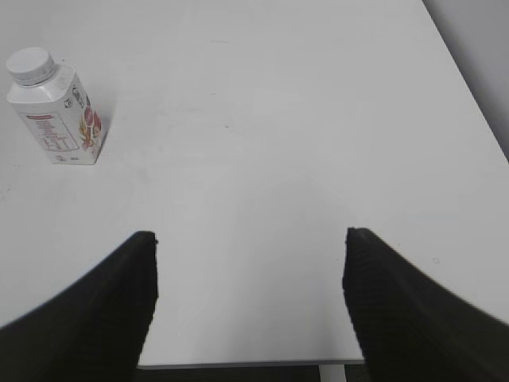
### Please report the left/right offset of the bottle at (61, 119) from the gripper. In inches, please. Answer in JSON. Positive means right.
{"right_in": -7.2}

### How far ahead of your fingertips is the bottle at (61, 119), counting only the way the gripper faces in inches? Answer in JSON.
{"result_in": 11.2}

